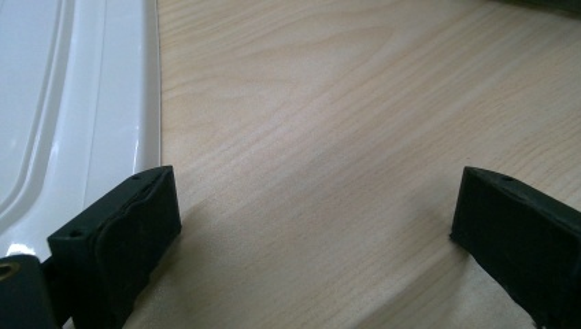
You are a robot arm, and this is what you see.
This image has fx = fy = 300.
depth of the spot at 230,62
5.3 inches.
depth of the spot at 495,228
2.9 inches.
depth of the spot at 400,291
3.7 inches.
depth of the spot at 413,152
4.6 inches.
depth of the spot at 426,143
4.6 inches.
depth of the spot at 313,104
5.0 inches.
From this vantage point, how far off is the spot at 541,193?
2.8 inches.
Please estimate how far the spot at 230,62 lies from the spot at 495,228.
4.7 inches.
